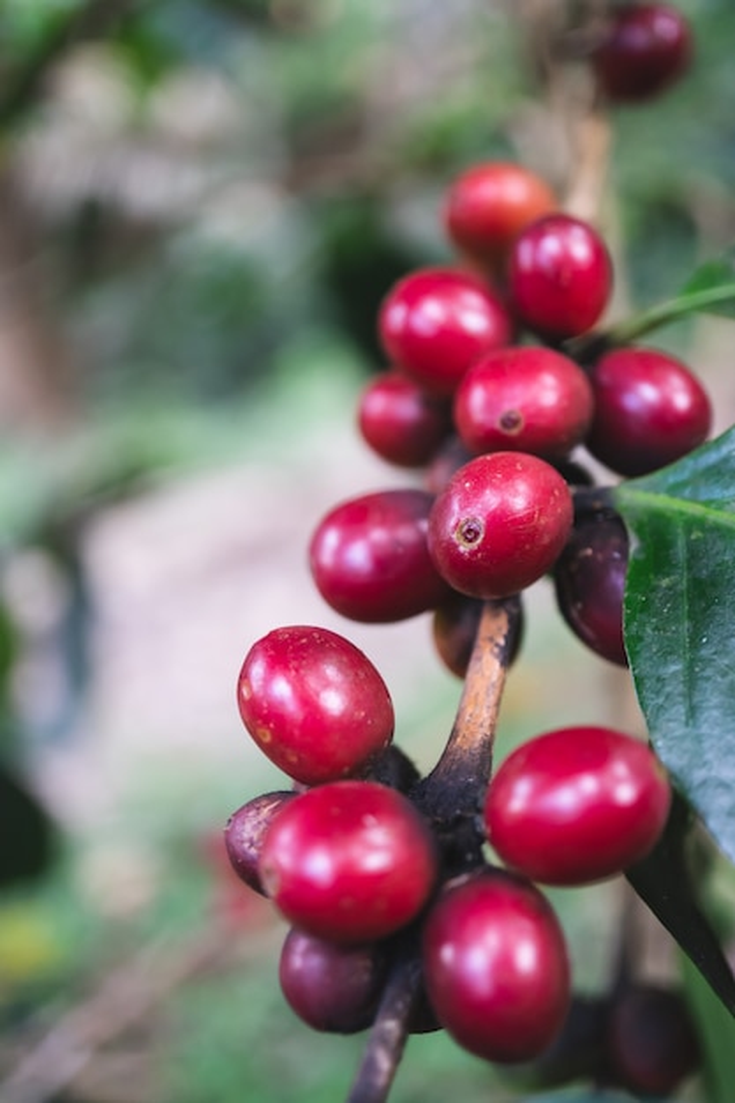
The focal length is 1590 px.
Operator: Range to point (517, 557)? Report lengths in inches.
Robot: 6.1
Operator: What's the range from the camera to the coffee cherry at pixel (496, 966)? Report lengths in inches.
Robot: 5.0
Operator: What's the distance from my viewpoint to point (531, 379)? Report lengths in inches.
Robot: 6.8
Operator: Point (725, 732) and point (466, 915): which is further from the camera?
Robot: point (725, 732)
